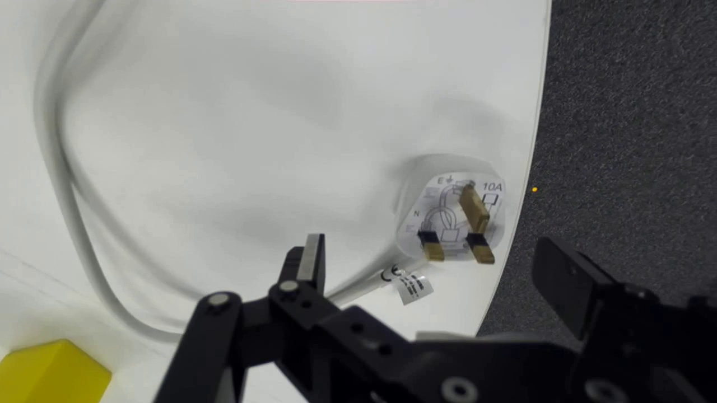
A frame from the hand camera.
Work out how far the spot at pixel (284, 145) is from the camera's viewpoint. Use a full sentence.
From the viewpoint of this photo, the spot at pixel (284, 145) is 0.170 meters away.

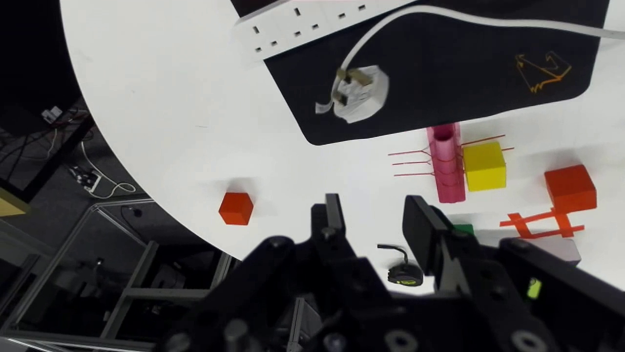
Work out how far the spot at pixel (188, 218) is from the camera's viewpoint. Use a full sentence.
From the viewpoint of this photo, the spot at pixel (188, 218) is 0.815 meters away.

